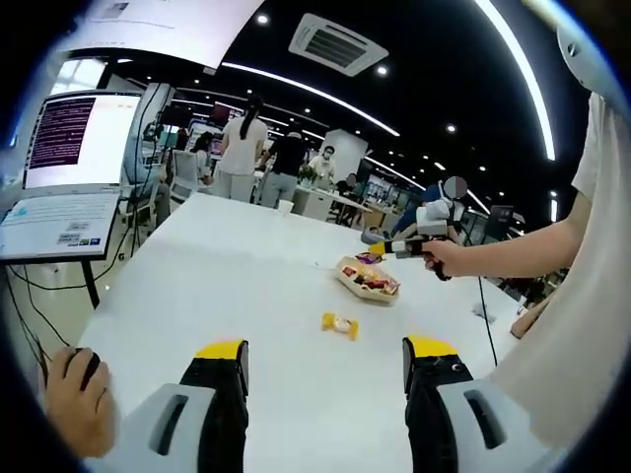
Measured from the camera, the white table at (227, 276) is 41cm away.
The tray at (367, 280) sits 60cm from the camera.
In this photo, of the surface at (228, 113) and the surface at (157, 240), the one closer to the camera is the surface at (157, 240).
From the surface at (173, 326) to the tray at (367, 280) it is 51cm.
